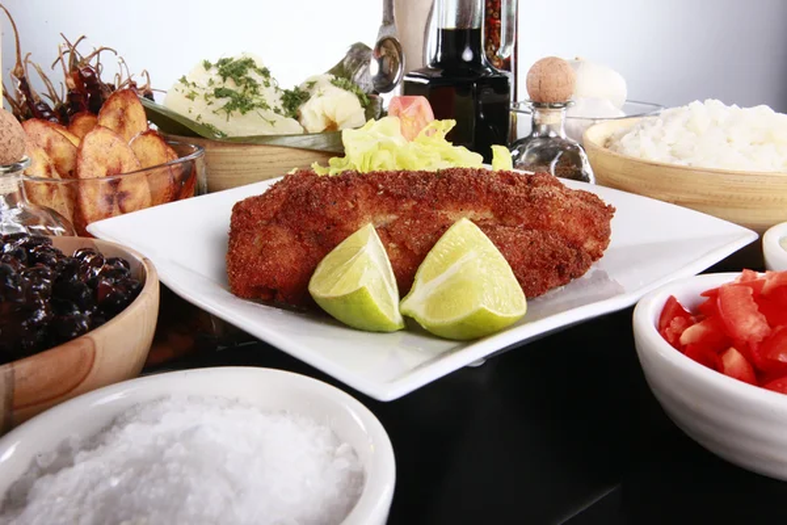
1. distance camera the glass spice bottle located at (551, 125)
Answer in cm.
76.3 cm
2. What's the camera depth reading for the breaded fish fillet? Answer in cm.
58.1 cm
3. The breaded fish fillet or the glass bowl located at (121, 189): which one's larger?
The breaded fish fillet
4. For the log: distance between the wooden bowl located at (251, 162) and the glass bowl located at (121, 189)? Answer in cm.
12.4 cm
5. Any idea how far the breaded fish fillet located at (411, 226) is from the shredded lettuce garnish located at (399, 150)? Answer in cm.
14.1 cm
